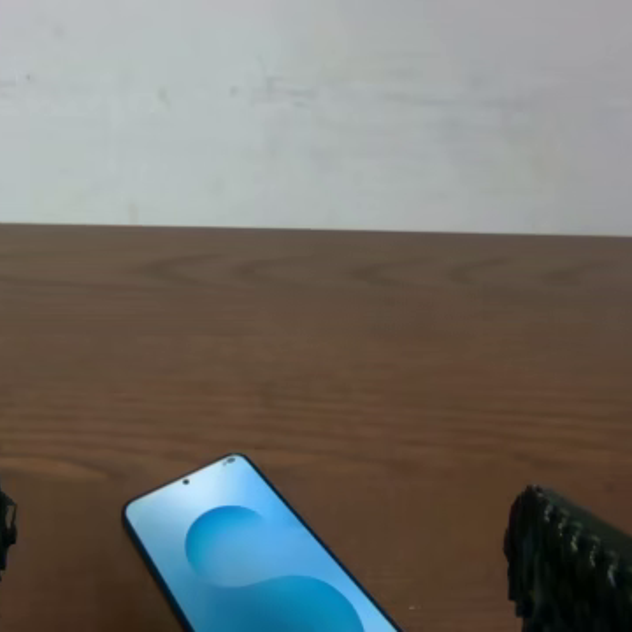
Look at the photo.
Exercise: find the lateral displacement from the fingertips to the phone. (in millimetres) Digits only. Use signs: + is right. -4
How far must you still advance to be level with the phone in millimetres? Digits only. 112
